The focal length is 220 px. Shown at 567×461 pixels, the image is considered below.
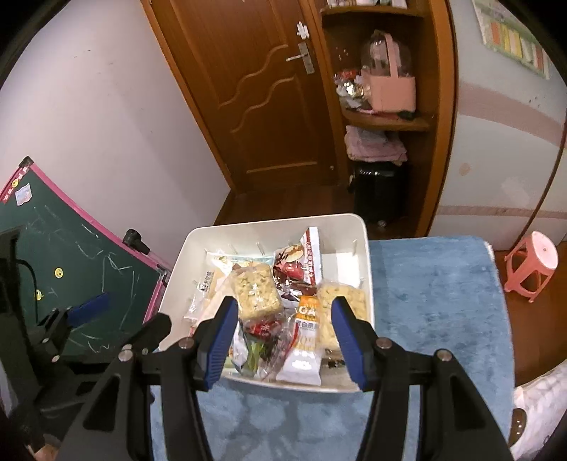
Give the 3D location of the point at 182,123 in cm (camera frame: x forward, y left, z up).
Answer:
(110.0, 63.6, 75.3)

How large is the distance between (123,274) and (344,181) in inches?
56.12

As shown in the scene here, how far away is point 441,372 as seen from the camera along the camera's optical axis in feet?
0.18

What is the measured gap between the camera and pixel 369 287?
0.24 metres

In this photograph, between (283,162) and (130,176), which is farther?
(283,162)

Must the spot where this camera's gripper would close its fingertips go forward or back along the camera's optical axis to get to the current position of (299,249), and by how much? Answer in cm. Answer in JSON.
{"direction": "forward", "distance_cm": 19.5}

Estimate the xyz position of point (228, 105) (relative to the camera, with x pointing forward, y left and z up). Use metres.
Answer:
(1.134, 0.352, 0.877)

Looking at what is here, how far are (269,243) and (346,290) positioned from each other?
0.18 metres

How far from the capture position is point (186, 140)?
45.61 inches

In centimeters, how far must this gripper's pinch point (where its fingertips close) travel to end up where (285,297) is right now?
20.6

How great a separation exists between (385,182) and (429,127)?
1.364ft

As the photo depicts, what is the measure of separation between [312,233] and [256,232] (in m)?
0.10

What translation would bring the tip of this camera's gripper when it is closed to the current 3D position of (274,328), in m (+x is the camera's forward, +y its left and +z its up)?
(0.161, 0.015, -0.082)

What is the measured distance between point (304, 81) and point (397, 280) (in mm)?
1165

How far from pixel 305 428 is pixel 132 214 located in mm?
1031

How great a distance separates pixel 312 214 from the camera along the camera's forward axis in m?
1.41

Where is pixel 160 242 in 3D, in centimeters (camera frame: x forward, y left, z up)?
(101.0, 64.9, 0.8)

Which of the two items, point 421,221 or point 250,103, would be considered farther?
point 250,103

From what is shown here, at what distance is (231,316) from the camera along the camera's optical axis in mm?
108

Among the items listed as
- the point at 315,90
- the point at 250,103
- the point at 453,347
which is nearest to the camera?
the point at 453,347

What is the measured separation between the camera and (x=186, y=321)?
1.152 feet

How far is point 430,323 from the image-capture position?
0.26 meters

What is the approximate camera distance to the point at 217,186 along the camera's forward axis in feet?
4.96

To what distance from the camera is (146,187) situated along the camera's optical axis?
90.3cm

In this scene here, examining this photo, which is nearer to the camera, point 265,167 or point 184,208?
point 184,208

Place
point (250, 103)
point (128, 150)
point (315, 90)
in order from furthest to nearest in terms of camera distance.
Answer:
point (250, 103), point (315, 90), point (128, 150)

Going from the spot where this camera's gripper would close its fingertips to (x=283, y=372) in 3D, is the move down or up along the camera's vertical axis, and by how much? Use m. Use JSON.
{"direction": "down", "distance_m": 0.116}
